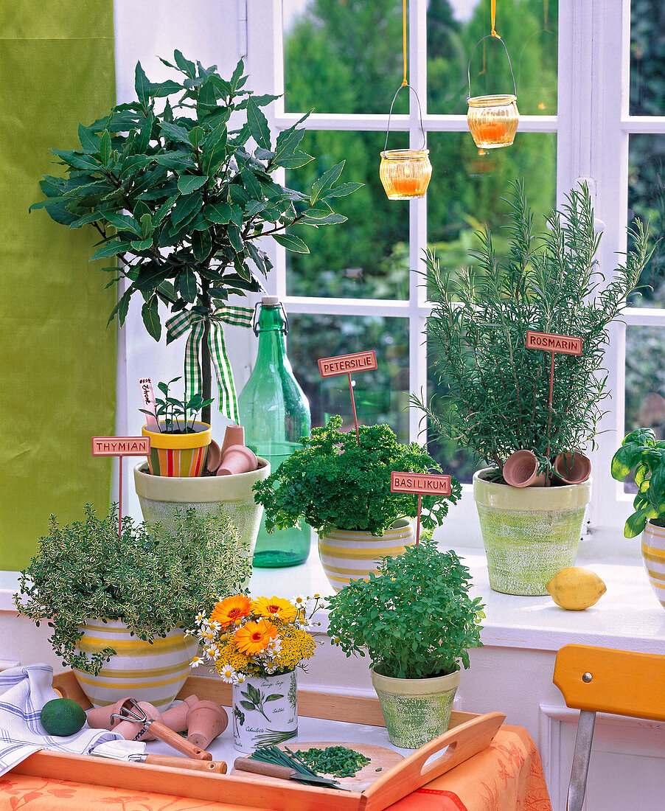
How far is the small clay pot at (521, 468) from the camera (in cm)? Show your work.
Opposite edges: (502, 475), (545, 475)
Physical size ≈ 6.4 cm
Apparent size = 545 - 502 = 43 px
Focal length ≈ 2140 px
Distance = focal length · physical size / apparent size = 2140 · 6.4 / 43 = 318.5 cm
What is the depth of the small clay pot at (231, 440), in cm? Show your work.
Opposite edges: (228, 425), (222, 458)
Physical size ≈ 5.4 cm
Apparent size = √((228 - 222)² + (458 - 425)²) = 34 px
Distance = focal length · physical size / apparent size = 2140 · 5.4 / 34 = 339.9 cm
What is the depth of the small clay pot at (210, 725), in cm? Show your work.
Opposite edges: (216, 703), (191, 742)
Physical size ≈ 6.7 cm
Apparent size = √((216 - 191)² + (742 - 703)²) = 46 px
Distance = focal length · physical size / apparent size = 2140 · 6.7 / 46 = 311.7 cm
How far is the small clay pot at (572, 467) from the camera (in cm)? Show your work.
Opposite edges: (553, 467), (591, 467)
Physical size ≈ 5.8 cm
Apparent size = 591 - 553 = 38 px
Distance = focal length · physical size / apparent size = 2140 · 5.8 / 38 = 326.6 cm
